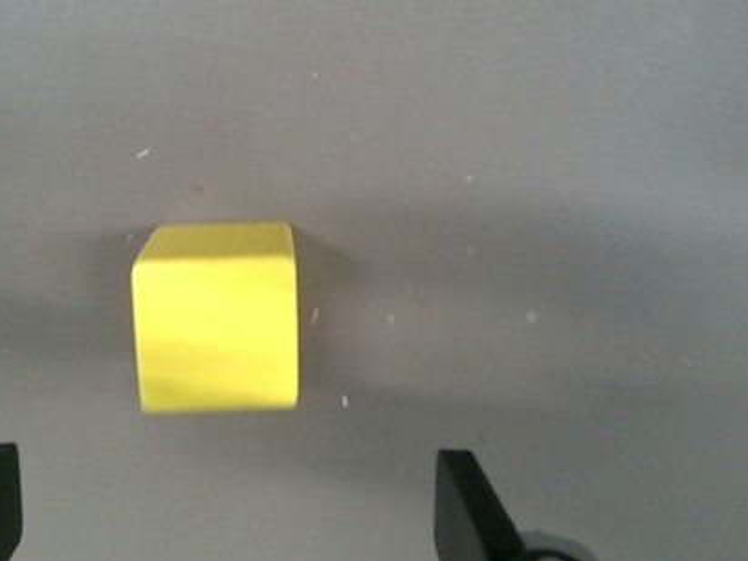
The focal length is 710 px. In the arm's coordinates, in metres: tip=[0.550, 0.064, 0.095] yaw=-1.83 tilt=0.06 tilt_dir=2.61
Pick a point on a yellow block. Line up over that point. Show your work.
Yellow block: pixel (213, 286)
Where the gripper would land: (247, 370)
Gap right in the image ~ -0.010 m
Gap up in the image ~ 0.026 m
Image right, in the arm's axes = (cos(yaw), sin(yaw)) = (cos(-1.83), sin(-1.83)) = (-0.256, -0.967)
Image up, in the arm's axes = (-sin(yaw), cos(yaw)) = (0.967, -0.256)
Move = gap right * image right + gap up * image up = -0.010 * (-0.256, -0.967) + 0.026 * (0.967, -0.256) = (0.028, 0.003) m
Target = tip + move = (0.550, 0.064) + (0.028, 0.003) = (0.578, 0.067) m
Length of the move = sqrt(0.028**2 + 0.003**2) = 0.028 m
Lined up before the move (within 0.02 m)? 0.028 >= 0.02, so no
